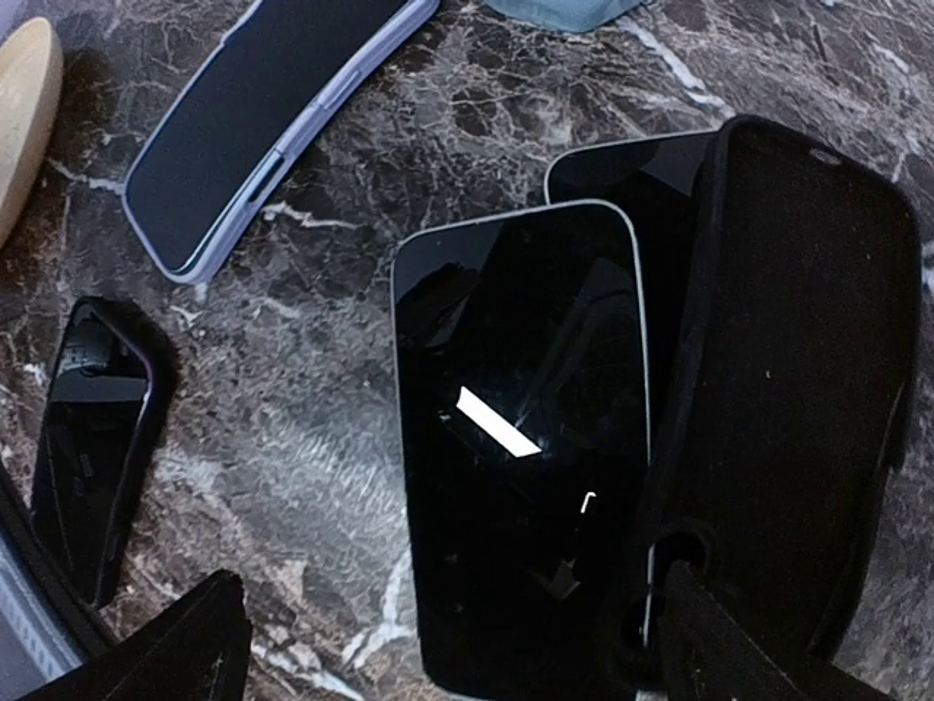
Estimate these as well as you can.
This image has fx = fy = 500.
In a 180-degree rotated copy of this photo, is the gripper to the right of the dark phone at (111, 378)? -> no
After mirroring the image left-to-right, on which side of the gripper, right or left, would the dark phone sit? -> right
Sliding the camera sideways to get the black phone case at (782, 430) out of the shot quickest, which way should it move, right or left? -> left
